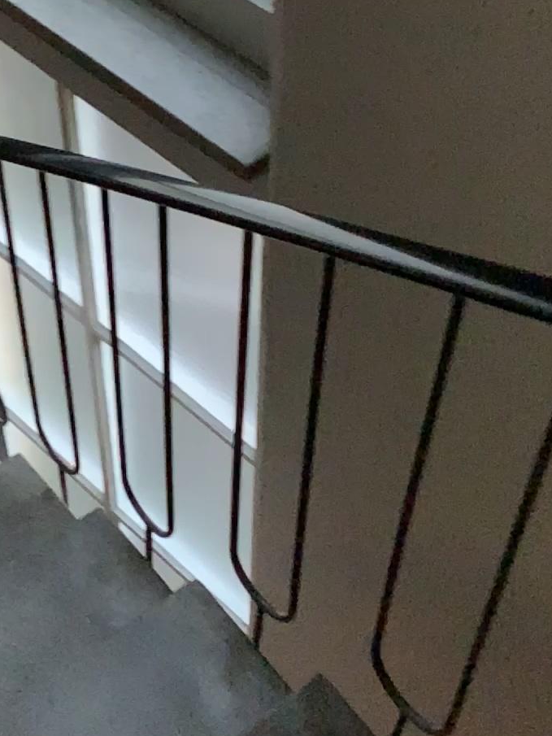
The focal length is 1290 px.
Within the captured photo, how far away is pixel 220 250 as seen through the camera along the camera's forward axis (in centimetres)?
227

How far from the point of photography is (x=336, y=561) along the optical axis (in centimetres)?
245

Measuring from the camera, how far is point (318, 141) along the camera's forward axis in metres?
1.79

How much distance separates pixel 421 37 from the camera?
154 cm

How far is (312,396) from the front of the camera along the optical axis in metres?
1.85

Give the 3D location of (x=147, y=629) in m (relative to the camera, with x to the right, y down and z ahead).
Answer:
(-0.21, 0.43, 2.15)

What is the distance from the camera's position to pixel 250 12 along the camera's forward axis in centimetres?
211

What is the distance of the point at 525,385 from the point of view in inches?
71.5

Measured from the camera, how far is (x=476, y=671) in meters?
2.29

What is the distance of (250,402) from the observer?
2.56 metres
